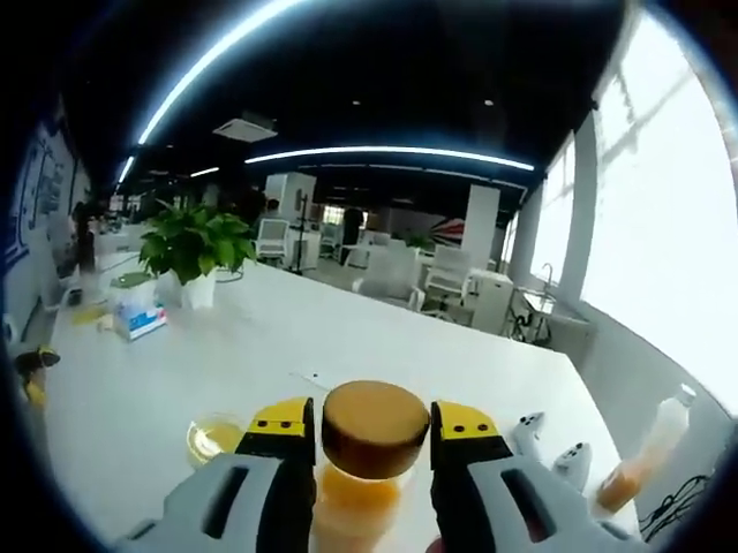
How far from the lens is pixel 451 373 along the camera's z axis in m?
0.535

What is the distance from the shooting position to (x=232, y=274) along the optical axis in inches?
38.82

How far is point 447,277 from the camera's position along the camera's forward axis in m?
2.892

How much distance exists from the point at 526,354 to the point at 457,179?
14.965 feet

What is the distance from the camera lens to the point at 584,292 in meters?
1.407

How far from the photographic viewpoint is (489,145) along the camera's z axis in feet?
10.284

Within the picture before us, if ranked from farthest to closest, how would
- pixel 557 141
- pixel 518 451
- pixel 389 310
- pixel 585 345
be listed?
pixel 557 141 → pixel 585 345 → pixel 389 310 → pixel 518 451

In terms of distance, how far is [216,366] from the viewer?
387 millimetres

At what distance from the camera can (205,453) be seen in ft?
0.659

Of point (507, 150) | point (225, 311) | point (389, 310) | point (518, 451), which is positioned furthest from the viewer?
point (507, 150)

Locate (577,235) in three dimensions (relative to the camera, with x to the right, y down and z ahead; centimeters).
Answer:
(186.5, -46.0, 171.9)

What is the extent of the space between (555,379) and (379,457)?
2.331ft

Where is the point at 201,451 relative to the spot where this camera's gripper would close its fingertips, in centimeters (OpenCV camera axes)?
(-24.8, 16.7, 7.3)

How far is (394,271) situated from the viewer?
2584 millimetres

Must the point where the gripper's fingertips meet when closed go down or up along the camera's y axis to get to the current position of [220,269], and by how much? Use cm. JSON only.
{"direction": "up", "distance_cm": 13.2}

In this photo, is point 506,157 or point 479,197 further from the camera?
point 479,197

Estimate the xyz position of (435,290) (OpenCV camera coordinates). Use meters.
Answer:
(0.683, 0.081, 2.944)

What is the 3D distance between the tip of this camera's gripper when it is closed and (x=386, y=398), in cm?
3.1

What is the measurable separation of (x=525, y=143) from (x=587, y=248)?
2252 millimetres

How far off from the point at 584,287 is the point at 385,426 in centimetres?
208.5

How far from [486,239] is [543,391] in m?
4.274

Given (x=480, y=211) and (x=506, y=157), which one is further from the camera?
(x=480, y=211)

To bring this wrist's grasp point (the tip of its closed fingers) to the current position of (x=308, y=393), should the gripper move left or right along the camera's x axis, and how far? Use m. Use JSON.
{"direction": "left", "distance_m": 0.139}

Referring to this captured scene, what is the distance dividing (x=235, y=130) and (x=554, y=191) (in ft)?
16.326

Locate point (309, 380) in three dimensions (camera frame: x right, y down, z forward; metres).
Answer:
(-0.134, 0.185, 0.431)

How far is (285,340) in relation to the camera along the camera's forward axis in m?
0.557

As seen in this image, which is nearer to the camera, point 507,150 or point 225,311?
point 225,311
